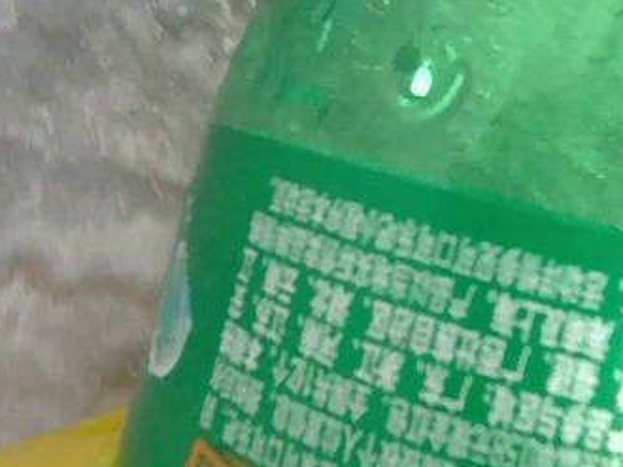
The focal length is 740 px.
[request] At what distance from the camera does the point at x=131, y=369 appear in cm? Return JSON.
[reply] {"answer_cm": 11.7}
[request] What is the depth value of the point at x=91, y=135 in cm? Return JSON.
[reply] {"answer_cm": 11.4}
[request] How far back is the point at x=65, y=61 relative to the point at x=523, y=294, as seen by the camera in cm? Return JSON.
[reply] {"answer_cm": 6.1}
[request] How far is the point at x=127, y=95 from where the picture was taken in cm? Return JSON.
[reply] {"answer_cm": 11.4}
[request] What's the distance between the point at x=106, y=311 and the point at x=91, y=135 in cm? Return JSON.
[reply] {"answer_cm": 2.6}
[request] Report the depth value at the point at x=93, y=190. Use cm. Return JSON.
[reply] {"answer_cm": 11.4}
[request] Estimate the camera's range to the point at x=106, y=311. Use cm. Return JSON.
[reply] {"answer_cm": 11.6}
